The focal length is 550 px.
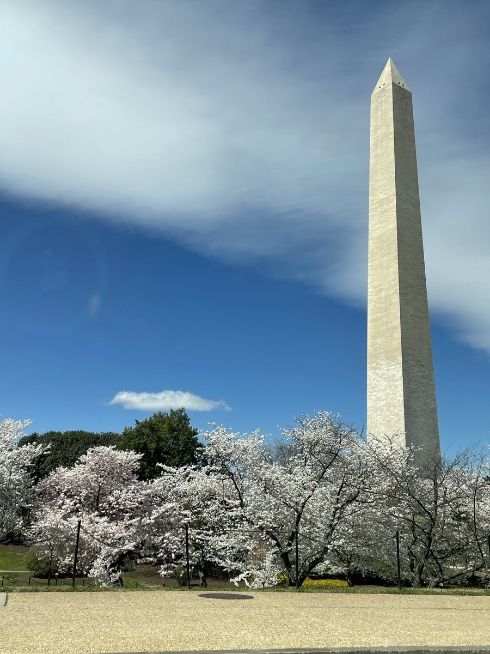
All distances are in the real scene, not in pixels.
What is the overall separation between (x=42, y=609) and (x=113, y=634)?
2823 millimetres

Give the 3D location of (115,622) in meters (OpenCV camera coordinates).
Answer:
(-1.85, 4.22, 7.89)

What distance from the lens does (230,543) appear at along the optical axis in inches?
645

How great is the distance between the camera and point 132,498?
896 inches

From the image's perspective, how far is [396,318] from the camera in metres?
30.6

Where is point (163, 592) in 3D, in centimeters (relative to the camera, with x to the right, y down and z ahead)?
(-177, 571, 1191)

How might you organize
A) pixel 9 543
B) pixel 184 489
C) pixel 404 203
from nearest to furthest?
pixel 184 489 < pixel 404 203 < pixel 9 543

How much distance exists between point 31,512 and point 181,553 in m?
7.27

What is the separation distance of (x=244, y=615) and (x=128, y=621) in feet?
6.11

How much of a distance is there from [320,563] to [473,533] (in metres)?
4.67

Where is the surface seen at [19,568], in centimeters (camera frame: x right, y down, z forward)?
(-1199, 1286, 2945)

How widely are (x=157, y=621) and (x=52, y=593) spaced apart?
4431 millimetres

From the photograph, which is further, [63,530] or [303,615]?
[63,530]

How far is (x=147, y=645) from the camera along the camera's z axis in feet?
21.1

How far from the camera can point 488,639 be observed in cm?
753

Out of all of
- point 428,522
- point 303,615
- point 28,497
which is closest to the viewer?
point 303,615

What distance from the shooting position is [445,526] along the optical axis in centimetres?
1745

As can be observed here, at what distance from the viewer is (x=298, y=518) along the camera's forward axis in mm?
15008

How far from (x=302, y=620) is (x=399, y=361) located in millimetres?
22855

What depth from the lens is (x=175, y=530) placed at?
71.4 feet

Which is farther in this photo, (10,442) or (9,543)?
(9,543)

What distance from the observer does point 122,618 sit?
8219mm
